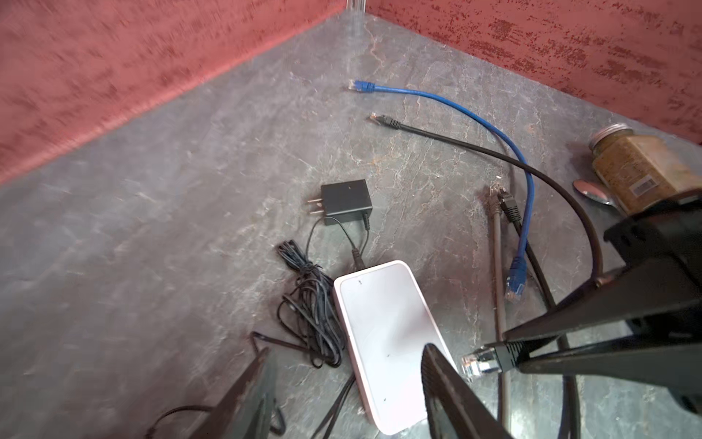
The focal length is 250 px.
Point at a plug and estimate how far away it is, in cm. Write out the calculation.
Position in the image: (344, 202)
Edges: (321, 192), (372, 206)
Span in the image = √((372 − 321)² + (206 − 192)²) = 53 px
True span ≈ 5.4 cm
Depth = focal length × true span / span in the image = 250 × 5.4 / 53 = 25.5 cm
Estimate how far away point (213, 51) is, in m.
0.401
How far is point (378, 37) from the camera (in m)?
0.500
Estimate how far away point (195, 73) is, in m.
0.394
